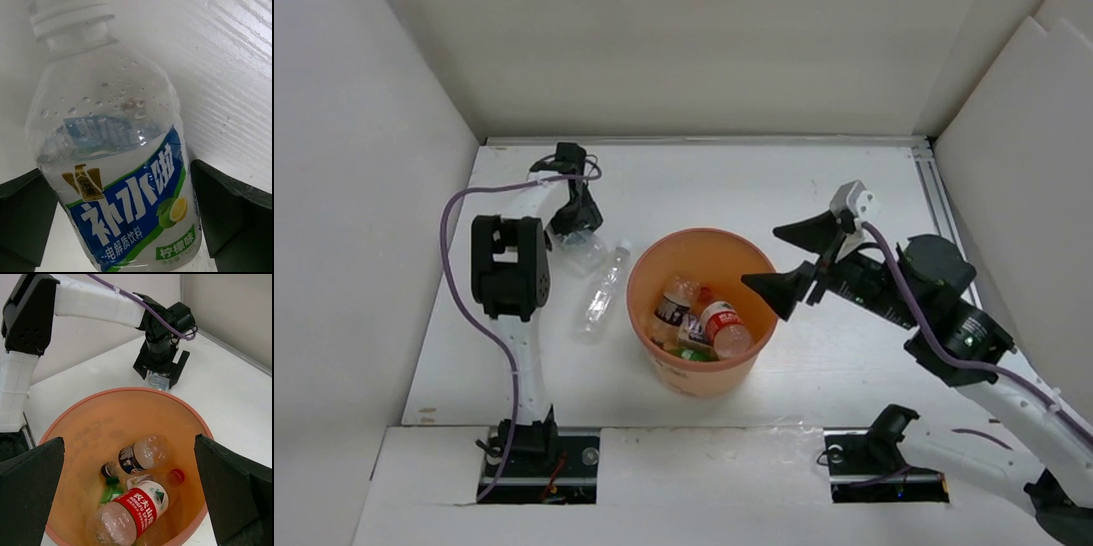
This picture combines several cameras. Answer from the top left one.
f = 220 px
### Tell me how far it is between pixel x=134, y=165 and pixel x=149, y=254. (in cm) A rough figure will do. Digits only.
5

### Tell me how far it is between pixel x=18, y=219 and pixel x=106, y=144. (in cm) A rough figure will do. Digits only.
5

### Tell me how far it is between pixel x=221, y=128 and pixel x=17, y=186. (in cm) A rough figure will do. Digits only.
11

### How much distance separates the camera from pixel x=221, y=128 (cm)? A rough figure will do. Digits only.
13

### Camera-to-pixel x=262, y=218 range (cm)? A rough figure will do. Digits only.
6

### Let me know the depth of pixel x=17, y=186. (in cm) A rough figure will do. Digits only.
10

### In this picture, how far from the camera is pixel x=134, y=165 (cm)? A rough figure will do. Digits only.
9

